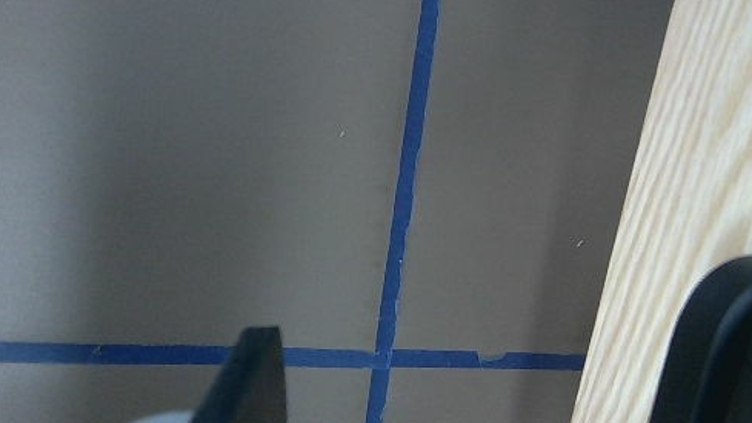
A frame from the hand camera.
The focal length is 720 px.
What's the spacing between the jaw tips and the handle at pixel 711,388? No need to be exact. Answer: approx 5 centimeters
